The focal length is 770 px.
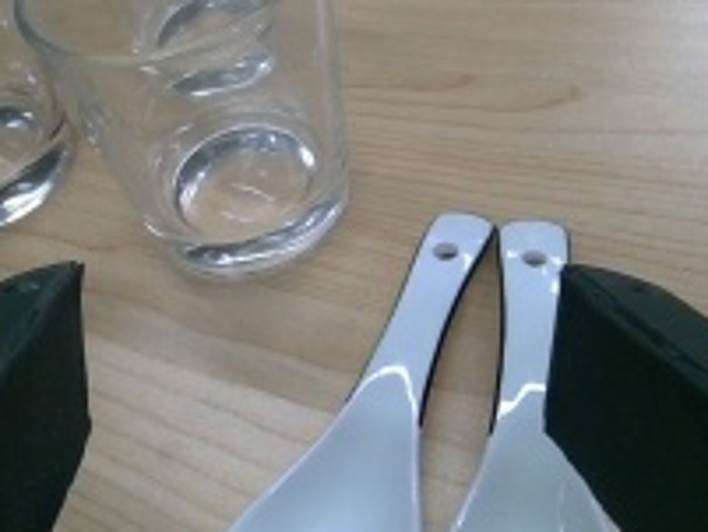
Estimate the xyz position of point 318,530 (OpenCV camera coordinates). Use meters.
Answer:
(-0.008, 0.056, 0.162)

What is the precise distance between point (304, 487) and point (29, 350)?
105 mm

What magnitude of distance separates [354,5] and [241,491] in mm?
187

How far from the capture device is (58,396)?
84 mm

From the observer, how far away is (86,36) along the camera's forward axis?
191mm

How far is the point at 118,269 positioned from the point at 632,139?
0.513ft

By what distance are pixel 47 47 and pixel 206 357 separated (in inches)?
3.57

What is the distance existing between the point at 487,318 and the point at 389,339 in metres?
0.029

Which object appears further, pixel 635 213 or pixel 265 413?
pixel 635 213

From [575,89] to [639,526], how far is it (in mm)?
186

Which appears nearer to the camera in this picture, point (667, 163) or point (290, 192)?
point (290, 192)

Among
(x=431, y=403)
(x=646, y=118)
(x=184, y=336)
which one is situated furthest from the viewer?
(x=646, y=118)

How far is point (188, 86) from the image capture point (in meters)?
0.157

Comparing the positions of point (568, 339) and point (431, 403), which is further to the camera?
point (431, 403)

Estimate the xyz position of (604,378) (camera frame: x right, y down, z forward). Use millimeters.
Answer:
(28, 13, 92)

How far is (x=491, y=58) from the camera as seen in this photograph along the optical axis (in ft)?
0.860

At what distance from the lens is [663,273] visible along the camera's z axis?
0.674ft

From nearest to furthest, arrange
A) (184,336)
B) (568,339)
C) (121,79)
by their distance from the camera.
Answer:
(568,339) < (121,79) < (184,336)

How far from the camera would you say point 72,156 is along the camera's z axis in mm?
257

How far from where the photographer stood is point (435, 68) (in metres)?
0.263

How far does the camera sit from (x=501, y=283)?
197mm

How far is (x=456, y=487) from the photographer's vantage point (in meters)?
0.177

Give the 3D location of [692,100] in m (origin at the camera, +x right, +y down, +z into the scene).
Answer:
(0.098, -0.049, 0.239)
